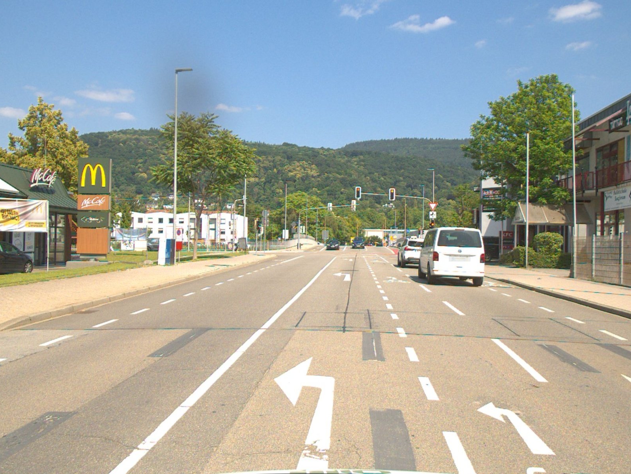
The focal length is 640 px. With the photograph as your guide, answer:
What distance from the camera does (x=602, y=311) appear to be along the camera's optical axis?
1483cm

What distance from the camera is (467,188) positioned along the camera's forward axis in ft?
213

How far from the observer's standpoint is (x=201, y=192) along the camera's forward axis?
40.5 meters

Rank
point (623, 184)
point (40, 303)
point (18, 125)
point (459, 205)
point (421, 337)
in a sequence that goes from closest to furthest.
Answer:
point (421, 337) → point (40, 303) → point (623, 184) → point (18, 125) → point (459, 205)

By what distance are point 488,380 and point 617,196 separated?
29.2m

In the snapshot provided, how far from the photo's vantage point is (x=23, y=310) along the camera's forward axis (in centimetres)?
1255

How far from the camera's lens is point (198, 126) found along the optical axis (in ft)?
129

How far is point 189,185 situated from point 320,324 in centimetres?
3010

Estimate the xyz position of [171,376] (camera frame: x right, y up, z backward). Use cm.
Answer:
(-159, -147, -701)

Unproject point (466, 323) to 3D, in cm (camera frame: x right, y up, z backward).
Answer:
(279, -152, -1184)

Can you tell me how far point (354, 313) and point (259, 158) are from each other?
28.2 m

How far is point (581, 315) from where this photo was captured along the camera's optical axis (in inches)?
548

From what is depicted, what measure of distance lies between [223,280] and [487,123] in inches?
926

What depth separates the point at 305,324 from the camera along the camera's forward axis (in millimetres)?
11243

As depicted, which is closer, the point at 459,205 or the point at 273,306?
the point at 273,306

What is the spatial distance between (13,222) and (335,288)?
34.1ft

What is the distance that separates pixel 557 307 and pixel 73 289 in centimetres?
1231

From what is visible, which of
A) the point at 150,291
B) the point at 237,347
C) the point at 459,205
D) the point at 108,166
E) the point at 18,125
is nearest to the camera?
the point at 237,347

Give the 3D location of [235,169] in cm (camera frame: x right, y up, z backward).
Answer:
(-478, 385, -3790)

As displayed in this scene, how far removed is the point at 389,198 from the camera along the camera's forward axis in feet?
194

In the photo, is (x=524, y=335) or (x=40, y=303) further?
(x=40, y=303)

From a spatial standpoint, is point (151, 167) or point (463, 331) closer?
point (463, 331)

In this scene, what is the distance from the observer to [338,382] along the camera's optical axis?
269 inches
